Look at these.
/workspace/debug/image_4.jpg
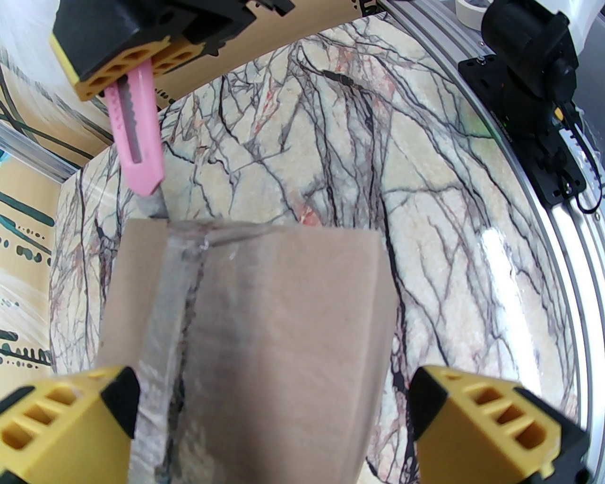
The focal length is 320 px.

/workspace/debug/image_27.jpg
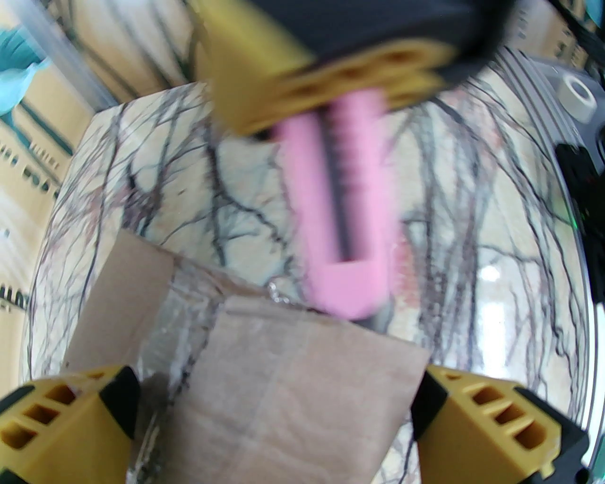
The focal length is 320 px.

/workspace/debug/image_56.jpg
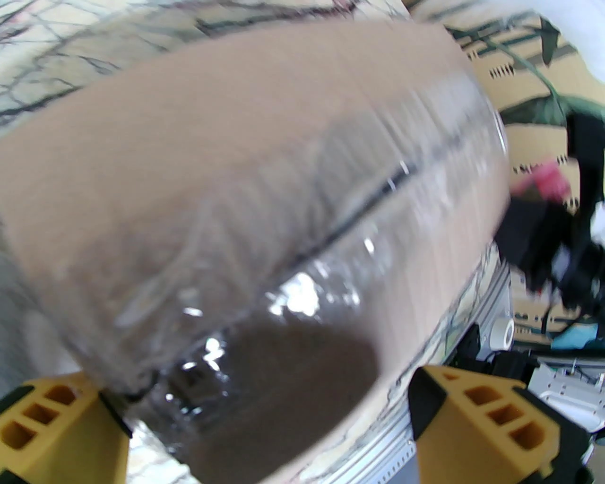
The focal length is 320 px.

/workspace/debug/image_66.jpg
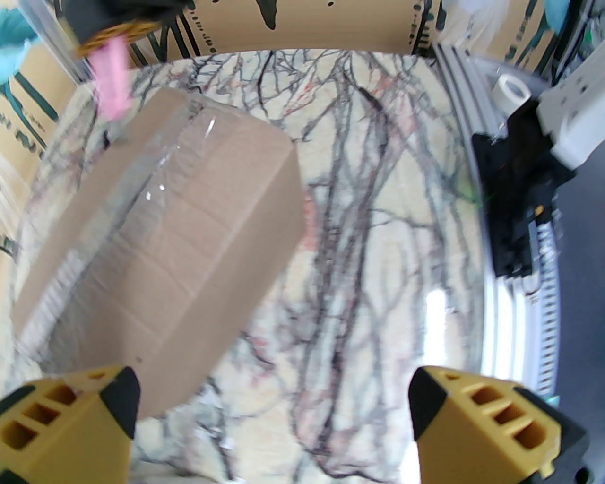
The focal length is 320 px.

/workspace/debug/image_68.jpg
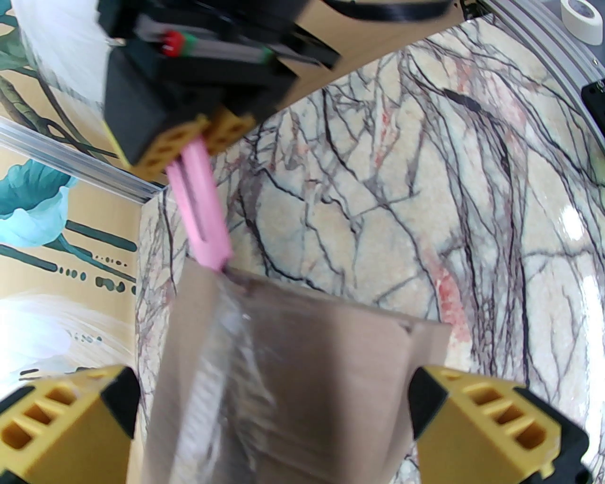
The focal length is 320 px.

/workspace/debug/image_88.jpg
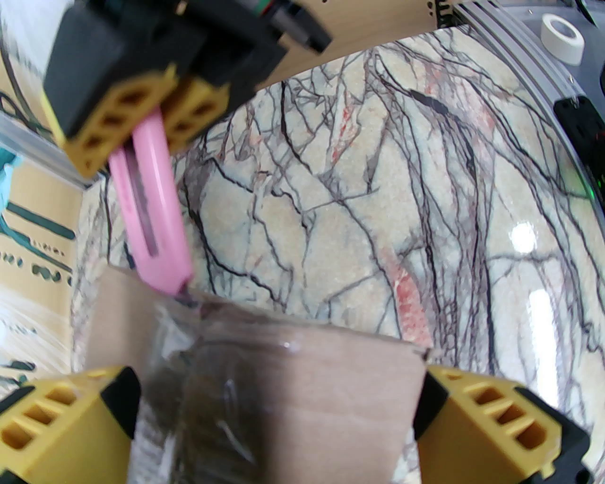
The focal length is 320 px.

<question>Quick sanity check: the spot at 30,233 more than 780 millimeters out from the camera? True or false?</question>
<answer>false</answer>
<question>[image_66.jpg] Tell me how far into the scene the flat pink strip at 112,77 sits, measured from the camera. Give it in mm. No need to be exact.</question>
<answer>170</answer>
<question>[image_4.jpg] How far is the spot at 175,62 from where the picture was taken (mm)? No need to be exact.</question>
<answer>127</answer>
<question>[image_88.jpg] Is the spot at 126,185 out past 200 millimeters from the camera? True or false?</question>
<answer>false</answer>
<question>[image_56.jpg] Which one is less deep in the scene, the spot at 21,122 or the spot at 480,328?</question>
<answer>spot at 21,122</answer>
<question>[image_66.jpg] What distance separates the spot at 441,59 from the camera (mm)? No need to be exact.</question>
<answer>415</answer>
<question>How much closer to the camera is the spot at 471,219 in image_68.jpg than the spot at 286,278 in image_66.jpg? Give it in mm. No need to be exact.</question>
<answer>99</answer>
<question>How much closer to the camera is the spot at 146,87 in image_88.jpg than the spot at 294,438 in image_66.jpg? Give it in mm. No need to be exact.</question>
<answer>194</answer>
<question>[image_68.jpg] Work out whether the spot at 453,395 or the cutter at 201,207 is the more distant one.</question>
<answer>cutter at 201,207</answer>
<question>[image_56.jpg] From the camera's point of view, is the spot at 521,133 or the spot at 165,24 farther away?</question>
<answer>spot at 521,133</answer>
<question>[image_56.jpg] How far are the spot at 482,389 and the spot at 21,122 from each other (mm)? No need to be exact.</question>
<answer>308</answer>
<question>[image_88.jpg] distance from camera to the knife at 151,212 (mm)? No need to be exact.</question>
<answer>98</answer>
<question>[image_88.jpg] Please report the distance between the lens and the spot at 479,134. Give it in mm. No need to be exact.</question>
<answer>238</answer>
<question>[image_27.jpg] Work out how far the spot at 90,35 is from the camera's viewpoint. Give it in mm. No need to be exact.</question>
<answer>388</answer>
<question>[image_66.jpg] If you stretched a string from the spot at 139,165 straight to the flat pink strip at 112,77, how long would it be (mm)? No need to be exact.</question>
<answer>66</answer>
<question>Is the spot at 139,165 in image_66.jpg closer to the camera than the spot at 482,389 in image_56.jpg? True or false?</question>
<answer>false</answer>
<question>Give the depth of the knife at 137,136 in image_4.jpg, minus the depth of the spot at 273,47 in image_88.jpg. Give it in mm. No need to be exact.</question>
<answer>37</answer>
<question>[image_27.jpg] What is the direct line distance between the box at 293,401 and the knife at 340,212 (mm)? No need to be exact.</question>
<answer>52</answer>
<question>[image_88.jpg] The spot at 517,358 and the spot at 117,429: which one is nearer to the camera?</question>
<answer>spot at 117,429</answer>
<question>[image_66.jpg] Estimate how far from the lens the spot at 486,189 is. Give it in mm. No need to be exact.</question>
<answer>323</answer>
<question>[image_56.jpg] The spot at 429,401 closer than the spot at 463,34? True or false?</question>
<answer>true</answer>
